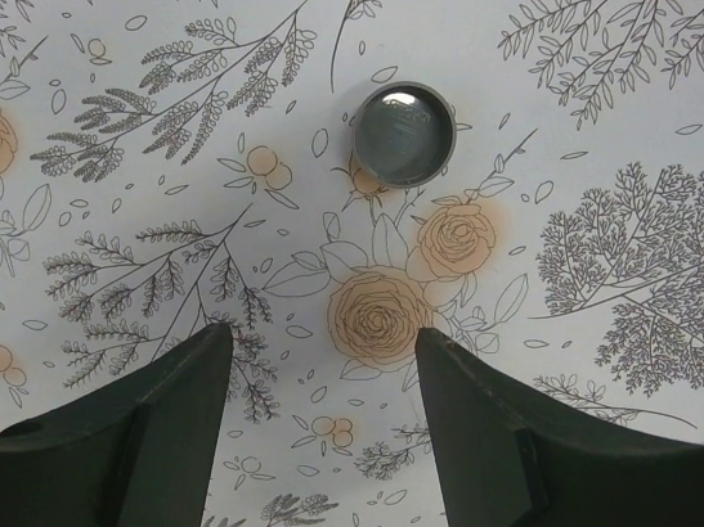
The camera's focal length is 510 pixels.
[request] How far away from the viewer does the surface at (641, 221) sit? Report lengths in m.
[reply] 0.180
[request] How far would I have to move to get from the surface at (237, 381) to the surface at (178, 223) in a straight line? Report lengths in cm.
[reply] 6.7
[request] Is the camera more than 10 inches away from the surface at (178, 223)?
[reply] Nope
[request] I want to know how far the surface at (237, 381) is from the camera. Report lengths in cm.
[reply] 19.9
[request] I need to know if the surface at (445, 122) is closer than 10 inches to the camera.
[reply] Yep
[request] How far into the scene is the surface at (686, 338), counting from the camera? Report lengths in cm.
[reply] 19.0
